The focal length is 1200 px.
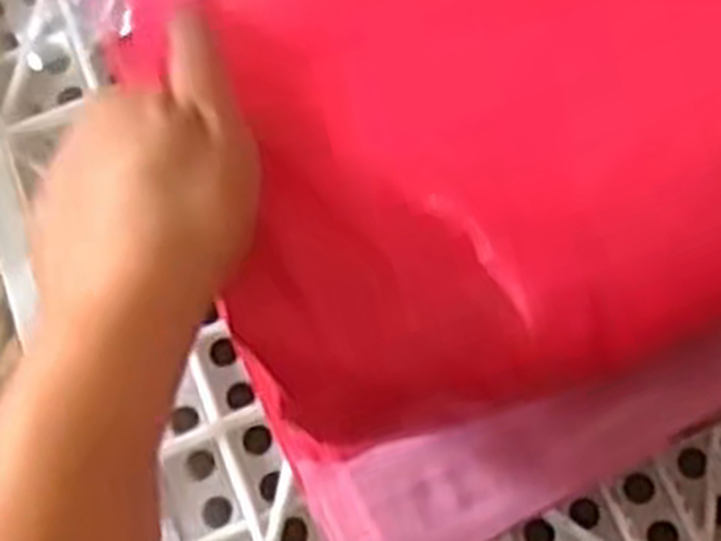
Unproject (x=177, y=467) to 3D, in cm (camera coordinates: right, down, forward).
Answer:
(-7.1, 7.7, 48.8)

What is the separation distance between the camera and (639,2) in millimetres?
402

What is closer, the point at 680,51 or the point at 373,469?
the point at 680,51

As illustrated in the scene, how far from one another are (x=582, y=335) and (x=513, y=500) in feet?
0.309

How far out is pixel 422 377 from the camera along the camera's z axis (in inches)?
15.38

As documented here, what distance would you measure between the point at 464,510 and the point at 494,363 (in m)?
0.087

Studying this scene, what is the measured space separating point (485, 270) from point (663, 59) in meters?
0.094

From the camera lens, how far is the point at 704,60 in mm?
394

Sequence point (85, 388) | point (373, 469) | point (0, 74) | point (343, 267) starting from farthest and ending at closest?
point (0, 74), point (373, 469), point (343, 267), point (85, 388)

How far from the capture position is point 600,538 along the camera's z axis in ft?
1.519

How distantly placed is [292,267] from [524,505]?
143 mm

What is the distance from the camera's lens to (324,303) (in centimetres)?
38.5

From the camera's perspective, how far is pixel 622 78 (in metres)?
0.392

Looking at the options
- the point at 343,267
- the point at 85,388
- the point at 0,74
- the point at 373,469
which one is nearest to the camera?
the point at 85,388

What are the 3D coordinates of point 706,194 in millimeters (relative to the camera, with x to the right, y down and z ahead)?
(114, -25, 389)

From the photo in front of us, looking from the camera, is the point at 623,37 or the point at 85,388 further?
the point at 623,37

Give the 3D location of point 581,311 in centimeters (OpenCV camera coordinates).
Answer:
(7.2, 1.3, 38.9)

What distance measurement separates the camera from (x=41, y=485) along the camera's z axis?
301mm

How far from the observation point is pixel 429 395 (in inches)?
15.50

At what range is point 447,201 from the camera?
0.383m

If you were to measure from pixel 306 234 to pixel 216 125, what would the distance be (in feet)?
0.143

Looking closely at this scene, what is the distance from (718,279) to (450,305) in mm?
91

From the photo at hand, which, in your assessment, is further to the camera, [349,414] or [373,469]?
[373,469]
